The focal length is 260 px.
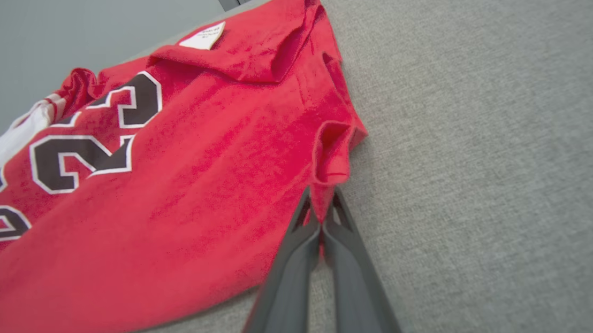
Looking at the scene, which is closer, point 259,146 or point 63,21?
point 259,146

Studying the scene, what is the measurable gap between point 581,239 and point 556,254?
11 mm

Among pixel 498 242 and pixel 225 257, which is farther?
pixel 225 257

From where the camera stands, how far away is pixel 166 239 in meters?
0.136

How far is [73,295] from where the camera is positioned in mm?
135

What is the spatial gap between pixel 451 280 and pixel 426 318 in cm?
1.7

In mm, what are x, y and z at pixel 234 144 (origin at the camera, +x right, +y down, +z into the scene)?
(-35, -13, 153)

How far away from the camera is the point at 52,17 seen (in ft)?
1.921

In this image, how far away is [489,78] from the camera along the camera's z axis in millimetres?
131

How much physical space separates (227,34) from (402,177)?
0.548ft

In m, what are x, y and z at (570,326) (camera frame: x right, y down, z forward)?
(0.090, 0.053, 0.077)

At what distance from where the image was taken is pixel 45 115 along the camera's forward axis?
0.712ft

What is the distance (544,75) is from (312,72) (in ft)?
0.384

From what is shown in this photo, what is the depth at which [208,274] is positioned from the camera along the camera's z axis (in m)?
0.119

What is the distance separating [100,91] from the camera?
24.4 centimetres

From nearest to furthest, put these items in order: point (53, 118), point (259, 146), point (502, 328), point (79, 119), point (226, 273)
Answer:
point (502, 328)
point (226, 273)
point (259, 146)
point (79, 119)
point (53, 118)

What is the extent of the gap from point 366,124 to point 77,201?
18.0 cm

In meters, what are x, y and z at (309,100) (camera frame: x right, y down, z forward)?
(0.007, -0.034, 0.137)

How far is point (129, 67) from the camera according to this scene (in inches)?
9.51

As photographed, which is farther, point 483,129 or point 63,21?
point 63,21

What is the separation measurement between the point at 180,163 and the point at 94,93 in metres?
0.151

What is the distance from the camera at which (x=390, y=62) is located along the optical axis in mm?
160

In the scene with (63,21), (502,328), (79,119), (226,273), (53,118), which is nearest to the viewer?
(502,328)
